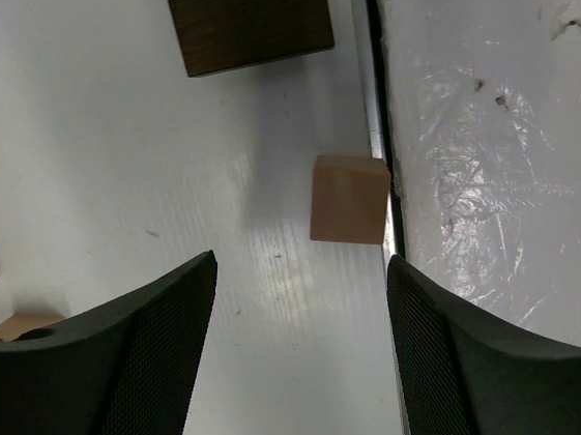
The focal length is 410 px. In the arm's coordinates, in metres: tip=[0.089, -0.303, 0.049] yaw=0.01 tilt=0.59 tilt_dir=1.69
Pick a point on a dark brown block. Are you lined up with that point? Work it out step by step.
Dark brown block: at (267, 18)
Where the gripper would land: (310, 223)
Offset right in the picture: about -0.015 m
Offset up in the picture: about 0.086 m
Picture right, in the arm's axes = (cos(yaw), sin(yaw)) = (cos(0.01), sin(0.01)) = (1.000, 0.010)
Picture up, in the arm's axes = (-sin(yaw), cos(yaw)) = (-0.010, 1.000)
Move = offset right * picture right + offset up * picture up = -0.015 * (1.000, 0.010) + 0.086 * (-0.010, 1.000) = (-0.016, 0.086) m
Goal = tip + move = (0.089, -0.303) + (-0.016, 0.086) = (0.073, -0.217) m
Distance to move = sqrt((-0.016)^2 + 0.086^2) = 0.087 m
Lined up (within 0.02 m)? 0.087 >= 0.02, so no
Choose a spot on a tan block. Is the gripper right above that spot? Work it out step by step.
Tan block: at (21, 323)
Where the gripper would land: (310, 223)
Offset right in the picture: about -0.153 m
Offset up in the picture: about -0.058 m
Picture right, in the arm's axes = (cos(yaw), sin(yaw)) = (cos(0.01), sin(0.01)) = (1.000, 0.010)
Picture up, in the arm's axes = (-sin(yaw), cos(yaw)) = (-0.010, 1.000)
Move = offset right * picture right + offset up * picture up = -0.153 * (1.000, 0.010) + (-0.058) * (-0.010, 1.000) = (-0.152, -0.060) m
Goal = tip + move = (0.089, -0.303) + (-0.152, -0.060) = (-0.063, -0.363) m
Distance to move = sqrt((-0.152)^2 + (-0.060)^2) = 0.163 m
Lined up (within 0.02 m)? 0.163 >= 0.02, so no
